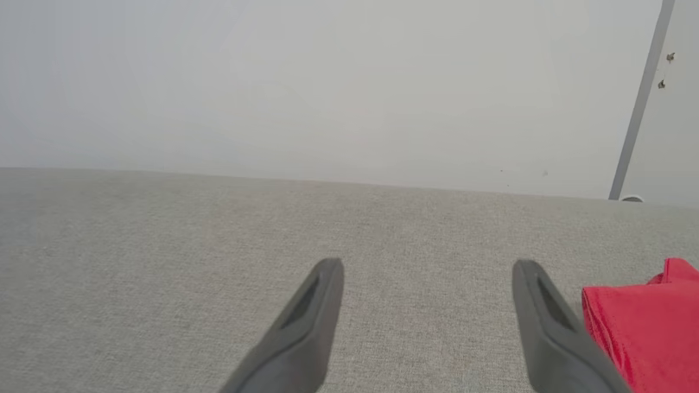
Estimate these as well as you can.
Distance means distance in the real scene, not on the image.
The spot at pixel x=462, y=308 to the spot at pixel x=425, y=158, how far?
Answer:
about 37.2 centimeters
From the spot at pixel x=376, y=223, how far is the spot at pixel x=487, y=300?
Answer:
about 12.8 centimeters
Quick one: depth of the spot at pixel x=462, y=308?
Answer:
about 27.3 centimeters
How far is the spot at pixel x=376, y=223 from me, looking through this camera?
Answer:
about 37.6 centimeters
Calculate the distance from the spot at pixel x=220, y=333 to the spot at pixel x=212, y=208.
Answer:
about 16.9 centimeters
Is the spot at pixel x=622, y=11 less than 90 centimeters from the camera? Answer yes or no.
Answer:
yes
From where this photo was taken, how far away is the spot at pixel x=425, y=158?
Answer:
about 62.0 centimeters
